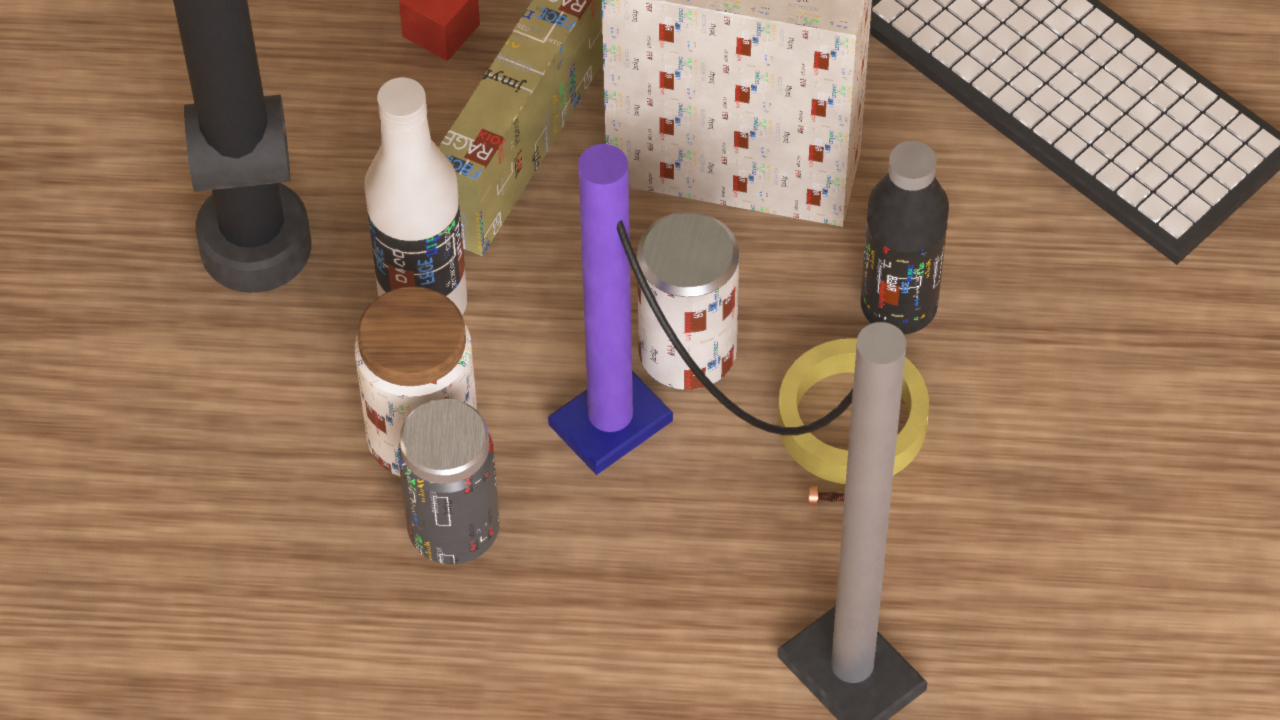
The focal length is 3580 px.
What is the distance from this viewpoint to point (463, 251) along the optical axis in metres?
2.459

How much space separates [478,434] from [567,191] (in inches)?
11.69

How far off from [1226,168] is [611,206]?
534 millimetres

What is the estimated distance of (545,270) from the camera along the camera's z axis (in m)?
2.450

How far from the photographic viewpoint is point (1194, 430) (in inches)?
93.59

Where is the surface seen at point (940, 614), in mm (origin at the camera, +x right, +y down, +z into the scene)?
(193, 164, 2305)

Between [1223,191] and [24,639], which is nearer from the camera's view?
[24,639]

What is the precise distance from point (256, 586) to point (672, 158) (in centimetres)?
41.2

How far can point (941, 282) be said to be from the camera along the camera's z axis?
8.012 ft

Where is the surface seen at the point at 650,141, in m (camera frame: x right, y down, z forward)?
(0.007, -0.148, 2.434)

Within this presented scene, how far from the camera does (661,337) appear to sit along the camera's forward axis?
92.39 inches

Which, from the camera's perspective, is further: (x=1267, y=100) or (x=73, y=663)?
(x=1267, y=100)

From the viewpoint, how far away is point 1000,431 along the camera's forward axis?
2378mm

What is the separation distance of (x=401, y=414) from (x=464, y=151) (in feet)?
0.677

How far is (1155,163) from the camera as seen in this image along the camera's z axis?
2.476 meters

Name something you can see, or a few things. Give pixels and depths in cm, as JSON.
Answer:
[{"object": "bottle", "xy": [413, 201], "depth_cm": 229.7}, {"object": "can", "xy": [689, 298], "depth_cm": 229.8}]

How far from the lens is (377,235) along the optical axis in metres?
2.339

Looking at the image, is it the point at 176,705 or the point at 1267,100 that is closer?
the point at 176,705
